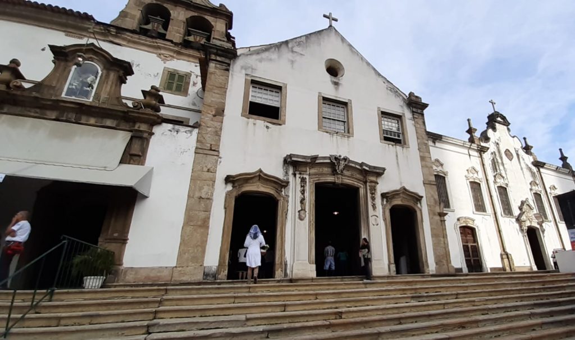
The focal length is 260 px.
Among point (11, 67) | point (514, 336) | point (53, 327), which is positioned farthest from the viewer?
point (11, 67)

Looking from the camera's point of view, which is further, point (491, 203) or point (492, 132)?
point (492, 132)

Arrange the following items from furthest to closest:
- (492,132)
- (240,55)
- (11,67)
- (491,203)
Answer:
(492,132) > (491,203) > (240,55) > (11,67)

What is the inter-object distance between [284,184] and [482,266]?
1243 cm

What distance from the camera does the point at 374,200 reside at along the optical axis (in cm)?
975

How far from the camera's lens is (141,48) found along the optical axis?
12.6 m

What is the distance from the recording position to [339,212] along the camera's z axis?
12.8 metres

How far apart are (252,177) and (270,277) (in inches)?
150

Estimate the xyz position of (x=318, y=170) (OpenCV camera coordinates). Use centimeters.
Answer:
(110, 2, 948)

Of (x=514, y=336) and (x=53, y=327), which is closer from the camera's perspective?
(x=53, y=327)

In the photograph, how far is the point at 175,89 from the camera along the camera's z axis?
12.1 meters

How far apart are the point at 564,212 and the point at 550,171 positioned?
12.7 metres

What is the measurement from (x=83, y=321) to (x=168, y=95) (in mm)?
9765

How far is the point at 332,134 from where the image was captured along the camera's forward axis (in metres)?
10.4

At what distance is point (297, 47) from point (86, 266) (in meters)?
10.5

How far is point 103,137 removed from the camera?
24.8ft

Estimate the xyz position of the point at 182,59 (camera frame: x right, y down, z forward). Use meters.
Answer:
(-5.23, -5.47, 13.10)

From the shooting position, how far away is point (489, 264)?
46.2 ft

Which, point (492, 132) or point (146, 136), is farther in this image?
point (492, 132)

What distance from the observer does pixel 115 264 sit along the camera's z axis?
261 inches

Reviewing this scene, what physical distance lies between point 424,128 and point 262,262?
9.32 m

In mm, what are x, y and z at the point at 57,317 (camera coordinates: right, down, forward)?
(-3588, 2296, 4113)

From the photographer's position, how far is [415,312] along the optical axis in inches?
211
